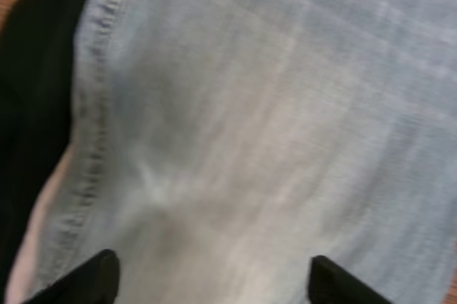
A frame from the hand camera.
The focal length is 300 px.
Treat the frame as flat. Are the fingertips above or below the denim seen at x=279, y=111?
below
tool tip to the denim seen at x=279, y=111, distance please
3.7 inches
